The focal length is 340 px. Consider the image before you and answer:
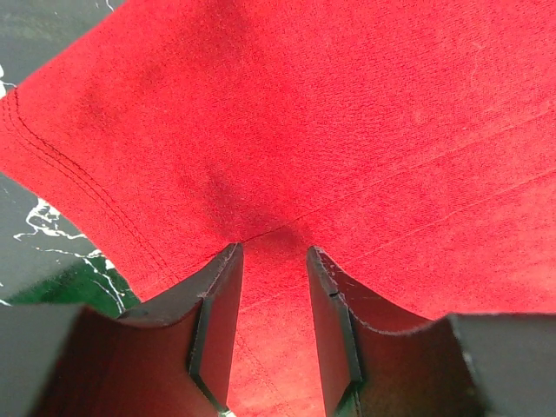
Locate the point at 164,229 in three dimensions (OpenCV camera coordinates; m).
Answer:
(-0.051, 0.008, 0.151)

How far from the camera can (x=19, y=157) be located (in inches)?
5.24

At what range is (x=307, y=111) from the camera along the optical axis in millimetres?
127

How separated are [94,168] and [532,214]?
186 mm

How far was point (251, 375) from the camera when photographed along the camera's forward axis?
0.198 meters

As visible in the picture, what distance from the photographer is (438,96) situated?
124 mm

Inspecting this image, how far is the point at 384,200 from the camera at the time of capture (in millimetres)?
144

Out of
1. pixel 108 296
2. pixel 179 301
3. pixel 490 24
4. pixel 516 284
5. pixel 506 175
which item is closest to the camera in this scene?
pixel 179 301

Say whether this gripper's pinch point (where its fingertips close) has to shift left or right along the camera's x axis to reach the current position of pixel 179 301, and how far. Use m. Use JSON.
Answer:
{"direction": "left", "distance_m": 0.023}

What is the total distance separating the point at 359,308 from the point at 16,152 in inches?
5.55

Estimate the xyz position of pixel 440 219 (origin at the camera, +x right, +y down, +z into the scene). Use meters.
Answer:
(0.070, 0.003, 0.147)

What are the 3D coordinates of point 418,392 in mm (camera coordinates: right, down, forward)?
(19, 24, 45)

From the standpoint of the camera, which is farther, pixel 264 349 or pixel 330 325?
pixel 264 349

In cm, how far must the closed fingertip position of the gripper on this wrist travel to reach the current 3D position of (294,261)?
1.4

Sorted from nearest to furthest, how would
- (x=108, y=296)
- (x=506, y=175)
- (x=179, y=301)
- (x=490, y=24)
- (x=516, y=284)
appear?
1. (x=179, y=301)
2. (x=490, y=24)
3. (x=506, y=175)
4. (x=516, y=284)
5. (x=108, y=296)

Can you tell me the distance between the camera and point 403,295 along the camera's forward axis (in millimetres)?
166

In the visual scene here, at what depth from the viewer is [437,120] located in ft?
0.420

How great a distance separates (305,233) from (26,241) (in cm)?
14.3

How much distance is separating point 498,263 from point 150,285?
0.544ft

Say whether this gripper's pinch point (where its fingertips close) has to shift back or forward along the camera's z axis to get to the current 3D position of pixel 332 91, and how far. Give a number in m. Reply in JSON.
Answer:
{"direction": "back", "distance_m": 0.025}

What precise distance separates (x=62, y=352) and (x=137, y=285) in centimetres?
14.5

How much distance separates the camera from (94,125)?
12.9 cm

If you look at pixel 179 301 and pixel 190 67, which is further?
pixel 190 67

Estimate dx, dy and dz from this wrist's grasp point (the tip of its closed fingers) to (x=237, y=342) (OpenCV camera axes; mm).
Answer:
(-21, 52, 35)

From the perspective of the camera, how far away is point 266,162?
0.447 ft

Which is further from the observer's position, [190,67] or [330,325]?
[190,67]

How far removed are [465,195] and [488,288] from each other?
0.053m
